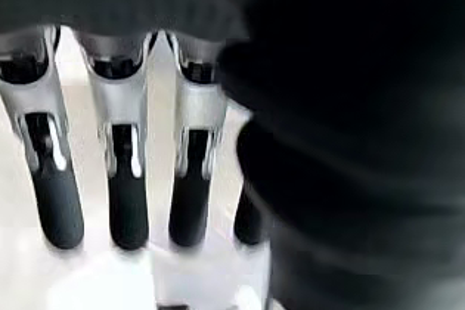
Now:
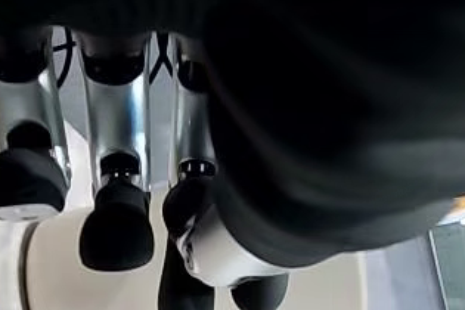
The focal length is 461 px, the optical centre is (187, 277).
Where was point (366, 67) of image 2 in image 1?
on the gripper
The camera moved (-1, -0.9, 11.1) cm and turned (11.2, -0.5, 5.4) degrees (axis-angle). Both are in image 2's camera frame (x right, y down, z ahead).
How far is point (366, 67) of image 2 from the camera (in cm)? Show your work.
Same point in image 1: it moves with the camera, so can't triangulate
Depth ≈ 4.5 cm
